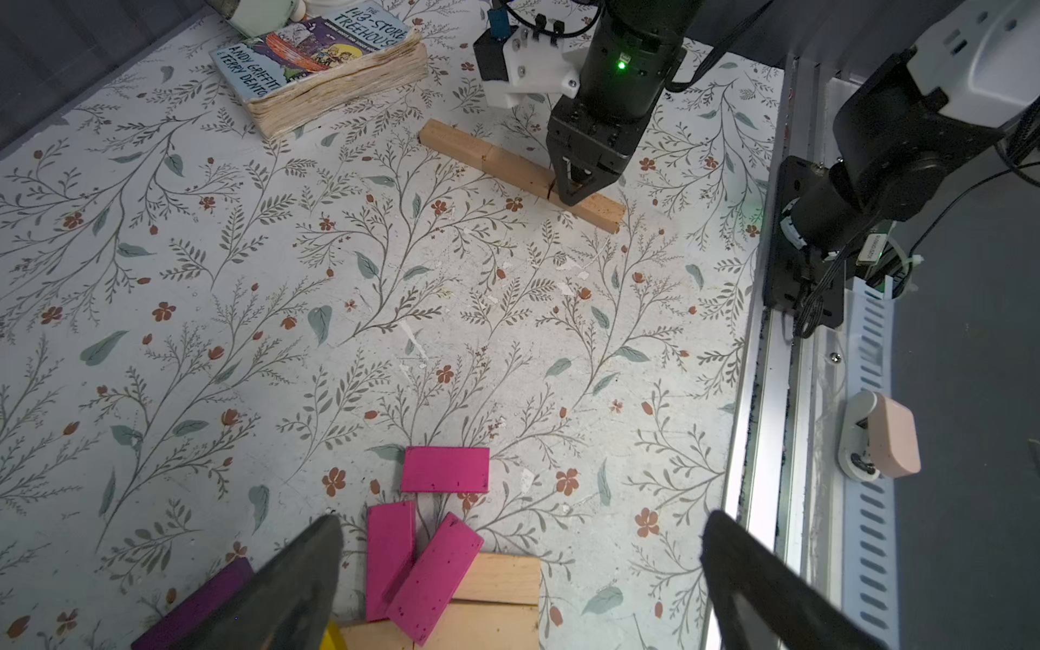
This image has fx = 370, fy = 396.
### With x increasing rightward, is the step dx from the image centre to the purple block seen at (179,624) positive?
No.

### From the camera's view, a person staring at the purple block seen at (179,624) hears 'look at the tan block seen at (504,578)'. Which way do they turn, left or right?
Right.

